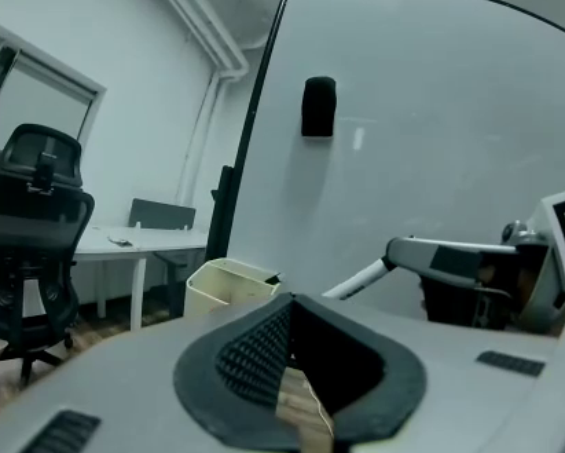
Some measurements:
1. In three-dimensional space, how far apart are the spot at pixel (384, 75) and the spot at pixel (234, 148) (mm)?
My estimate is 2175 mm.
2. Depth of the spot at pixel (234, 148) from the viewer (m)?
That's 2.238 m.
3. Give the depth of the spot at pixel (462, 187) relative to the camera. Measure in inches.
I'd estimate 10.3 in.
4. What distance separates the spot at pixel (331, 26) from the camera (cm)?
Somewhere near 31.8 cm.
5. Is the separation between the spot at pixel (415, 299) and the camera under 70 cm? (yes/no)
yes
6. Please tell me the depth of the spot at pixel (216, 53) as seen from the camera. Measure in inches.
Maybe 72.1 in.
